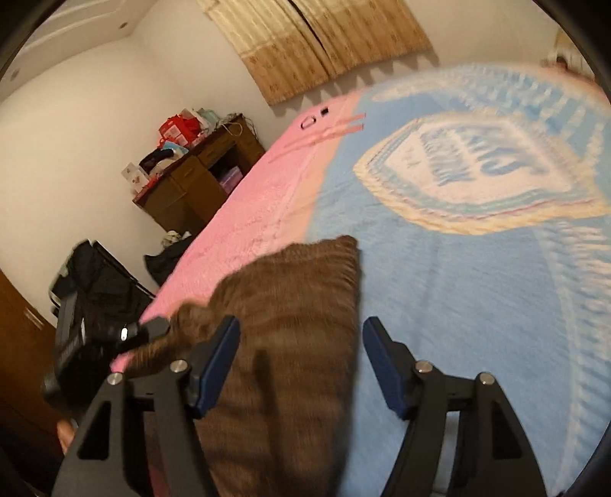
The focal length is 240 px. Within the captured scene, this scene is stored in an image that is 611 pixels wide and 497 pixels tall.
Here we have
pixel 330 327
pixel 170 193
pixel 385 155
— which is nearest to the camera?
pixel 330 327

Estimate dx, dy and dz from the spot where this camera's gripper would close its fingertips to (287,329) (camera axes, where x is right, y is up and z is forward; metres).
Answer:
(-0.008, -0.009, 0.021)

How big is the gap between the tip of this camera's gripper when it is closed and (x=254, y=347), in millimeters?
45

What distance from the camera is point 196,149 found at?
4.837ft

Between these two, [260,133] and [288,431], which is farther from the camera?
[260,133]

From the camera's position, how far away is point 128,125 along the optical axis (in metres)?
1.384

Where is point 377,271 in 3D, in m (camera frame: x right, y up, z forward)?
(0.067, -0.009, 0.191)

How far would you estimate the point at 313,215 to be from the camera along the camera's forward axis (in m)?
0.296

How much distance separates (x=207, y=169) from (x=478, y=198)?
175.6cm

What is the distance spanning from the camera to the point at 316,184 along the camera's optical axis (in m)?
0.350

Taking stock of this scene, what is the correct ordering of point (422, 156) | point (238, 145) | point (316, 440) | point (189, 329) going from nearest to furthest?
point (316, 440), point (189, 329), point (422, 156), point (238, 145)

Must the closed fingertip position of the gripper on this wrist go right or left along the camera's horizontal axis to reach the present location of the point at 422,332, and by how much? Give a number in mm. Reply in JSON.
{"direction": "right", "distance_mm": 82}

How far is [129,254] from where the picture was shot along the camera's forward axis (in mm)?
1456

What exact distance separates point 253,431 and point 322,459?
4.5 centimetres

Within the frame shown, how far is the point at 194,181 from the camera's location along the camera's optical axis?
1.436 m

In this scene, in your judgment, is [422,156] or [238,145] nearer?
[422,156]

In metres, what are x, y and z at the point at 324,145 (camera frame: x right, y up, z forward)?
(0.057, 0.259, 0.475)

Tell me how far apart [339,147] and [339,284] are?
1.146 ft

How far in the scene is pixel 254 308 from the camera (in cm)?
18.1

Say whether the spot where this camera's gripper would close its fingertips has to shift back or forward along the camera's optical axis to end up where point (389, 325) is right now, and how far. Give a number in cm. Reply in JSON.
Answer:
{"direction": "forward", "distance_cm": 2.5}

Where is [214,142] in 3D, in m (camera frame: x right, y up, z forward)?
(-0.675, 0.951, 1.609)

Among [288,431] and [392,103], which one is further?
[392,103]

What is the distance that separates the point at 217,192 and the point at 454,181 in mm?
1639

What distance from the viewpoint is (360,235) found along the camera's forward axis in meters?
0.230

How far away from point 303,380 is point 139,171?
186.0 cm

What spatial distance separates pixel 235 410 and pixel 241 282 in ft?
0.387

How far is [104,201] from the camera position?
127.8 centimetres
